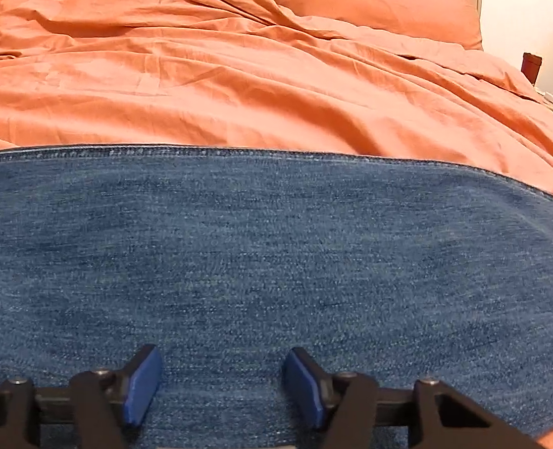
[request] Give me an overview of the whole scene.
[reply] Blue denim fabric with a stitched edge is spread out in front of a gripper's two dark fingers, which have blue inner pads. Behind it is wrinkled orange bedding with what looks like an orange pillow at the top. A small dark reddish-brown object stands near a pale wall in the upper right.
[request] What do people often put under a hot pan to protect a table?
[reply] A trivet
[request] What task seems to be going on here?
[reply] Probably handling or folding denim clothing
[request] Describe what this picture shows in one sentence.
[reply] A gripper with two separated fingers is positioned over a piece of blue denim lying on orange bedding.
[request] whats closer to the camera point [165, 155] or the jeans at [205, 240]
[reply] Closer: the jeans at [205, 240]
